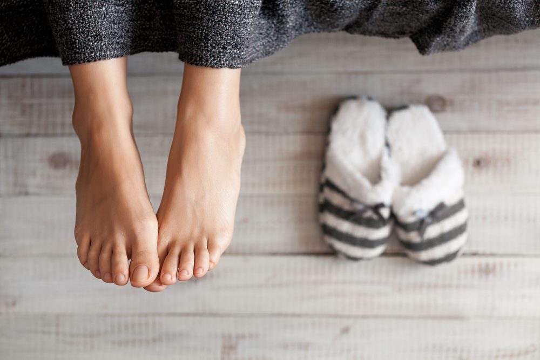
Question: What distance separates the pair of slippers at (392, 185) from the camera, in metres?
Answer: 0.875

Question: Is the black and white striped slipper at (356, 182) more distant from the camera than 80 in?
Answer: No.

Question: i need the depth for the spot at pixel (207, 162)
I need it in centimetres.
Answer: 69.1

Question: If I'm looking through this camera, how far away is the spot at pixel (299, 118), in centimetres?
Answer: 90.4

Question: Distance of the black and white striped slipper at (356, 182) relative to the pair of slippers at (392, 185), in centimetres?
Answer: 5.3

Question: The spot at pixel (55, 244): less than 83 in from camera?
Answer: Yes.

